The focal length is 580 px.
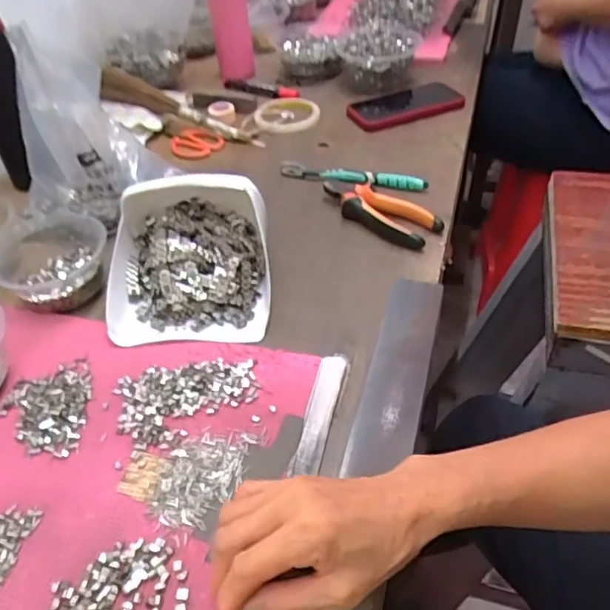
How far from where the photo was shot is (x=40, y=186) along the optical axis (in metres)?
0.68

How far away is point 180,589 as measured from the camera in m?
0.36

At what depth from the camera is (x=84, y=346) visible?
529 mm

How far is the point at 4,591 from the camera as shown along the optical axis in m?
0.37

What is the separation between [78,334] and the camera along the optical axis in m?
0.54

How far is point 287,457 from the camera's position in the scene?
1.427 ft

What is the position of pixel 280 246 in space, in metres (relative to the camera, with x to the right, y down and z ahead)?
(-0.027, -0.063, 0.625)

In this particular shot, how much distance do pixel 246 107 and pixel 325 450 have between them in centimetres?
60.8

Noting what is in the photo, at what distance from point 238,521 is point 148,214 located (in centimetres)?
38.1

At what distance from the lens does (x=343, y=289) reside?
1.916 feet

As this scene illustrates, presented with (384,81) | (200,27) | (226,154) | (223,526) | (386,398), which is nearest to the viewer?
(223,526)

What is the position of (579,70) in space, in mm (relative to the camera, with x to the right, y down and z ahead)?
(497, -425, 1052)

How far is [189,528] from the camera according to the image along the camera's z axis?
0.40 metres

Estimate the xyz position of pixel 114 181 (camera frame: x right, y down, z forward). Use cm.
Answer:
(-23.0, -14.9, 69.9)

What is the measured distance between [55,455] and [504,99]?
1083 millimetres

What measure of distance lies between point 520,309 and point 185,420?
0.66m

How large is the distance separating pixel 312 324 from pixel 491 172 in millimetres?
1381

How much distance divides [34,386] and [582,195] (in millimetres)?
663

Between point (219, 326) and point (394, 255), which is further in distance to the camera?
point (394, 255)

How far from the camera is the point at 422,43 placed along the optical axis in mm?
1010

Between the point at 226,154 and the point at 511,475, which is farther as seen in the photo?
the point at 226,154

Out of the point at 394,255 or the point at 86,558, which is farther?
the point at 394,255

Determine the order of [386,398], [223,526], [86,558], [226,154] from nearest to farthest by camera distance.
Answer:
[223,526] → [86,558] → [386,398] → [226,154]
